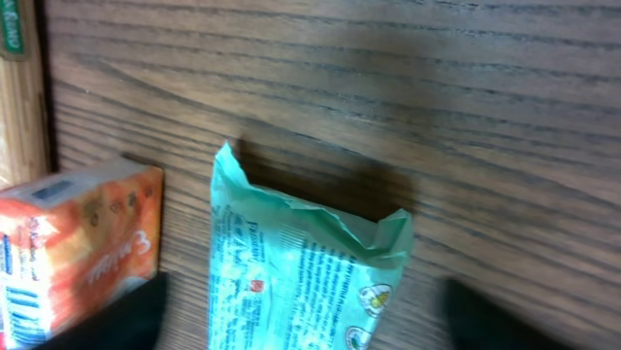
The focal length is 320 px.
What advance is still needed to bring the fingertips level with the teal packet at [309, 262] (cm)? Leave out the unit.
1.0
